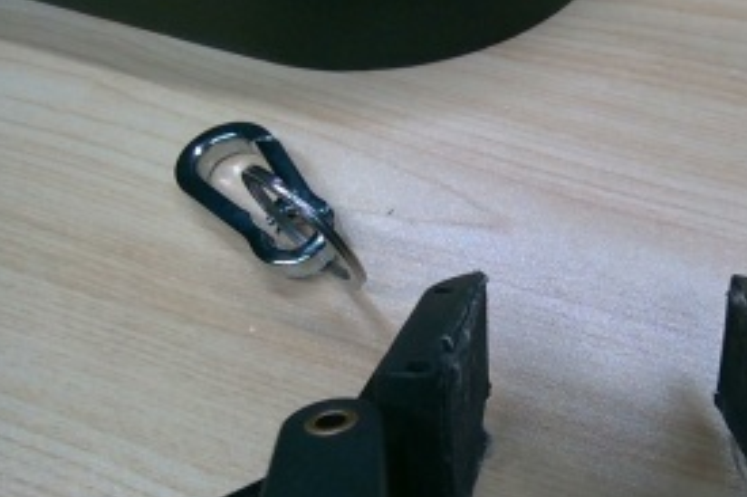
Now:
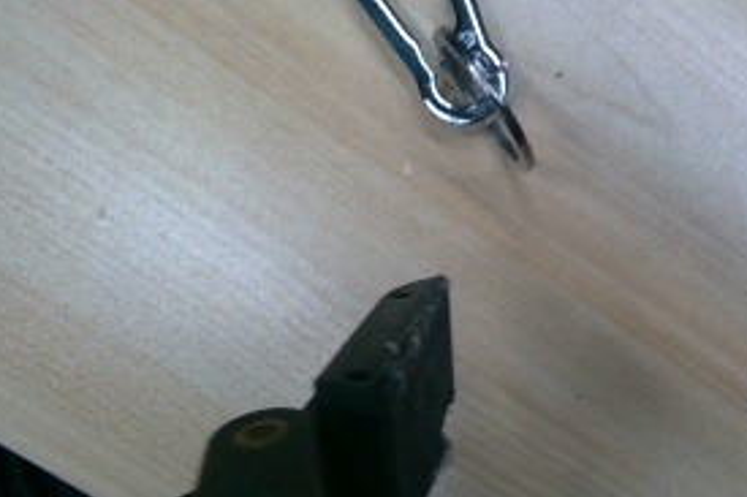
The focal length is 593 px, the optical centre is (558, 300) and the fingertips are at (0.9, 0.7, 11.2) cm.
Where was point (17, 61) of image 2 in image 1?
out of view
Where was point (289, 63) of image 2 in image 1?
[134, 270]
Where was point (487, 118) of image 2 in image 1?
[320, 252]
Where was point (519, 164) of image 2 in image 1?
[358, 285]
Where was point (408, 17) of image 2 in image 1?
[242, 202]
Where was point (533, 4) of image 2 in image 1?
[353, 166]
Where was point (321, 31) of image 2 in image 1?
[166, 236]
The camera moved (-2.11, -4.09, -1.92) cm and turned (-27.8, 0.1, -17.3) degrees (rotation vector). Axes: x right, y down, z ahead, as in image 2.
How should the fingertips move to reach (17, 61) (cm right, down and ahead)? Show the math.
Same point in image 1: out of view, so can't triangulate
Estimated depth ~ 11.9 cm
Right of the camera = (x - centre x) * depth / focal length = (17 - 558) * 11.9 / 593 = -10.9 cm
Down from the camera = (y - centre y) * depth / focal length = (61 - 300) * 11.9 / 593 = -4.8 cm
From the fingertips = (right, down, depth) - fingertips = (-10.9, -4.8, 11.9) - (0.9, 0.7, 11.2) = (-11.8, -5.5, 0.7) cm
Between the fingers? no
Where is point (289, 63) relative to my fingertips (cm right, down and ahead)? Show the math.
Same point in image 1: (134, 270)
Lens distortion: small
With the camera's turn undone = (134, 270) rotated by (27.8, -0.1, 17.3) degrees = (119, -217)
Shift in y = -217 - 63 = -280 px
Pixels from centre = -217 - 300 = -517 px
Depth = (focal length * move down - pixels from centre * move ahead) / shift = (593 * (-4.09) - (-517) * (-1.92)) / (-280) = (-2425.37 - 992.64) / (-280) = -3418.01 / (-280) = 12.2 cm
Right of the camera = (x - centre x) * depth / focal length = (289 - 558) * 12.2 / 593 = -5.5 cm
Down from the camera = (y - centre y) * depth / focal length = (63 - 300) * 12.2 / 593 = -4.9 cm
From the fingertips = (right, down, depth) - fingertips = (-5.5, -4.9, 12.2) - (0.9, 0.7, 11.2) = (-6.4, -5.6, 1.0) cm
Between the fingers? no
